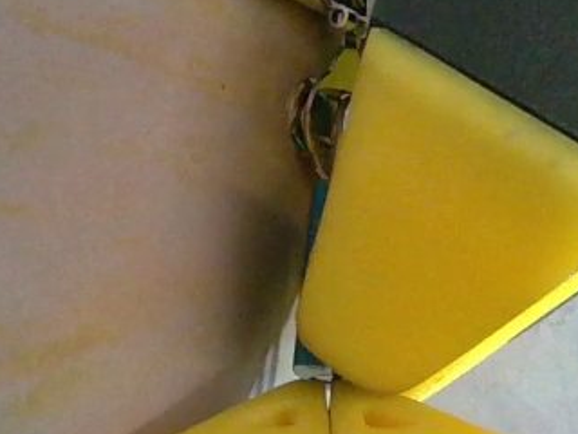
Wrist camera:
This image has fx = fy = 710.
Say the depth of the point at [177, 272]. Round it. 8 cm
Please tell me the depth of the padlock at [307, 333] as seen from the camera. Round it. 9 cm
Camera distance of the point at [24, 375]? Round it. 6 cm
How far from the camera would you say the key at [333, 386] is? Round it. 9 cm
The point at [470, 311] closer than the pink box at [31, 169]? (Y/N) N
